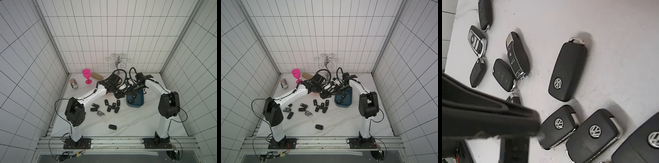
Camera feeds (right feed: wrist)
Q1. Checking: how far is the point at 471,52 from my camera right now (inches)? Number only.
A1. 20.0

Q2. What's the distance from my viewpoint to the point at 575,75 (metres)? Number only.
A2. 0.277

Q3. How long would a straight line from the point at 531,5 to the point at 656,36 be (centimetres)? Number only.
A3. 18.6

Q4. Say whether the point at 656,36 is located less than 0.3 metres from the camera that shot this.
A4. Yes.

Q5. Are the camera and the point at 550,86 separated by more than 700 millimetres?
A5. No.

